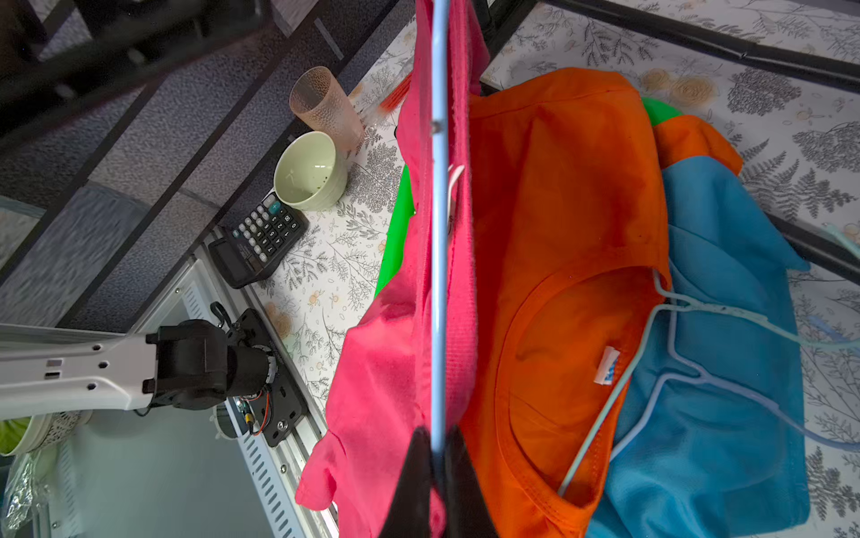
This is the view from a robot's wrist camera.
the cup @ x=309, y=92 real width (cm) = 6.9
distance from camera to the cup @ x=309, y=92 (cm) = 46.8
